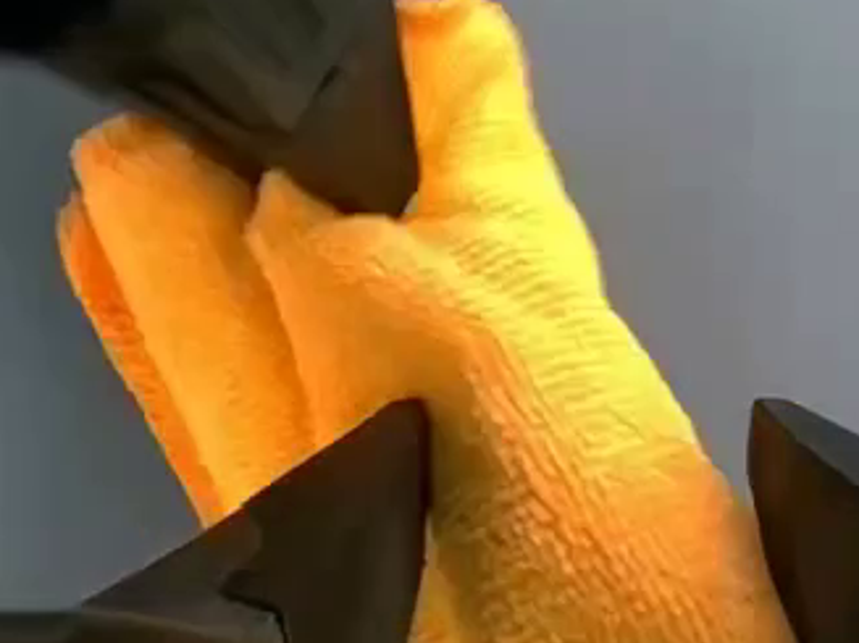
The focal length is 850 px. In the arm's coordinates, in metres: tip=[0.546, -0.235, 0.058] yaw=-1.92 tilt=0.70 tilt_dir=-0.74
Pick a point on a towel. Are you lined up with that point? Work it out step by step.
Towel: pixel (529, 468)
Where the gripper would land, going straight down: (587, 442)
Error right in the image ≈ -0.010 m
Error up in the image ≈ -0.004 m
Image right, in the arm's axes = (cos(yaw), sin(yaw)) = (cos(-1.92), sin(-1.92)) = (-0.342, -0.940)
Image up, in the arm's axes = (-sin(yaw), cos(yaw)) = (0.940, -0.342)
Move = error right × image right + error up × image up = -0.010 × (-0.342, -0.940) + (-0.004) × (0.940, -0.342) = (0.000, 0.011) m
New position = tip + move = (0.546, -0.235) + (0.000, 0.011) = (0.546, -0.224) m
Distance to move = √(0.000² + 0.011²) = 0.011 m
Lined up (within 0.02 m)? 0.011 < 0.02, so yes
